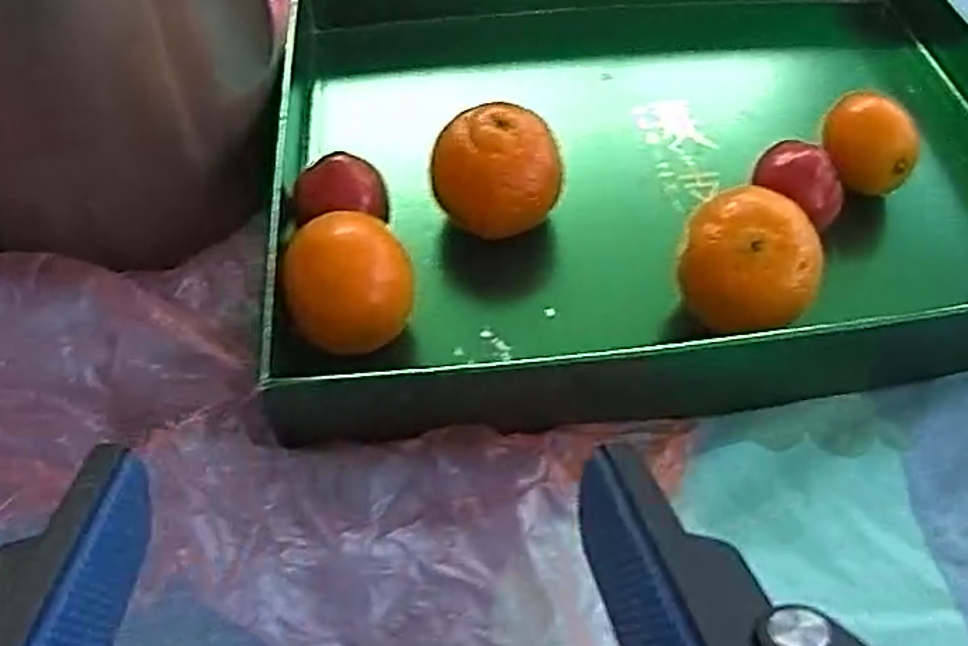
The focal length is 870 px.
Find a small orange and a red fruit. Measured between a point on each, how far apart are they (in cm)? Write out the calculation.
Small orange: at (495, 167), depth ≈ 27.0 cm
Red fruit: at (793, 167), depth ≈ 25.8 cm
Offset in the image plane ≈ 9.9 cm
Depth offset = 27.0 - 25.8 = 1.2 cm
Total distance = √(offset in the image plane² + depth offset²) = √(9.9² + 1.2²) = 10.0 cm
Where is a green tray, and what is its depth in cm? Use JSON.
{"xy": [667, 64], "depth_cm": 34.8}
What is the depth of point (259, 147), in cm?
31.0
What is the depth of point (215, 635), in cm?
19.5
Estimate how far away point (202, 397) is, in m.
0.25
